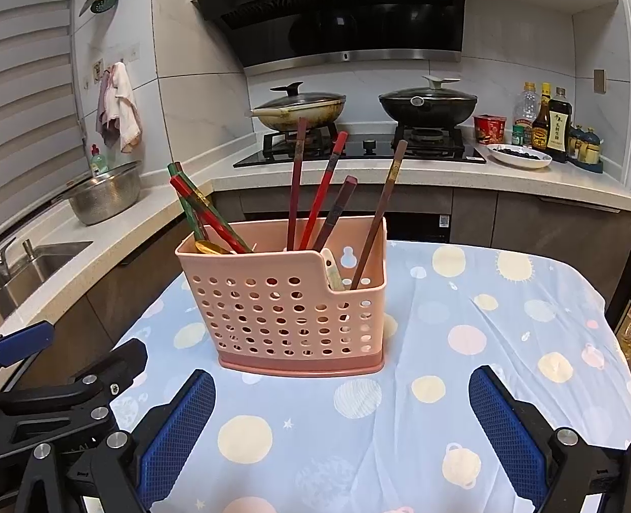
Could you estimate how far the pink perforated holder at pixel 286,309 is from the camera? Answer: 269 millimeters
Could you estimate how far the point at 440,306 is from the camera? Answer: 375 millimeters
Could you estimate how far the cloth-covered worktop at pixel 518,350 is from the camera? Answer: 290 millimeters
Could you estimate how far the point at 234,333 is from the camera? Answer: 299 millimeters
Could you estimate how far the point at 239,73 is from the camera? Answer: 1199 millimeters
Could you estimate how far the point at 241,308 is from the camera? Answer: 279 millimeters
